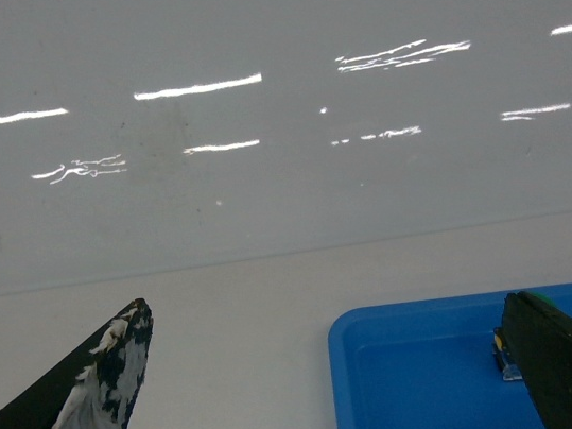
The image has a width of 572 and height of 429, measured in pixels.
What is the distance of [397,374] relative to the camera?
0.371 m

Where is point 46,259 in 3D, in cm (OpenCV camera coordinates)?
(-31.0, 5.8, 55.2)

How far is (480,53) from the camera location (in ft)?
1.607

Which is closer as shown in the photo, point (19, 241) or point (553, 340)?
point (553, 340)

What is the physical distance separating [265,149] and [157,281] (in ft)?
0.697

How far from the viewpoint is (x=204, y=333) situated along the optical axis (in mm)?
450

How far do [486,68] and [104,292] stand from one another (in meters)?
0.534

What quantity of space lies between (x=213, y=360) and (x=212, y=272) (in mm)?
134

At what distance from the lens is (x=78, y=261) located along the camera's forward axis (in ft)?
1.814

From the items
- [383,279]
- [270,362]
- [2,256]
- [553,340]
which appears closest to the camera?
[553,340]

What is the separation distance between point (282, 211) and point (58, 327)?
0.294 meters

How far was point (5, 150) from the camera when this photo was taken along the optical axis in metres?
0.523

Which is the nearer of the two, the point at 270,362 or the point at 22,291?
the point at 270,362

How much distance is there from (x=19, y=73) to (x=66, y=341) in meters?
0.315

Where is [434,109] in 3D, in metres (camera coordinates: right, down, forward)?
(0.177, -0.126, 0.507)

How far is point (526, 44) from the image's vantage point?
0.487 meters

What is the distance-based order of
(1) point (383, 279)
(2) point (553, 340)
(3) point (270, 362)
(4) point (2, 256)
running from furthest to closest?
(4) point (2, 256) → (1) point (383, 279) → (3) point (270, 362) → (2) point (553, 340)

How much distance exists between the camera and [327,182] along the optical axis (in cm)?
52.8

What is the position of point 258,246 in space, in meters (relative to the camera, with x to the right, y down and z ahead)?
(-0.036, 0.041, 0.549)

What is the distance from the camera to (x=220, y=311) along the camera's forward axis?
0.474 m

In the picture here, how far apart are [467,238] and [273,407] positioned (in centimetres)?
30.5

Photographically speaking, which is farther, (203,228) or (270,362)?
(203,228)

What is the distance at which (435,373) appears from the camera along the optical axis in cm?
36.7
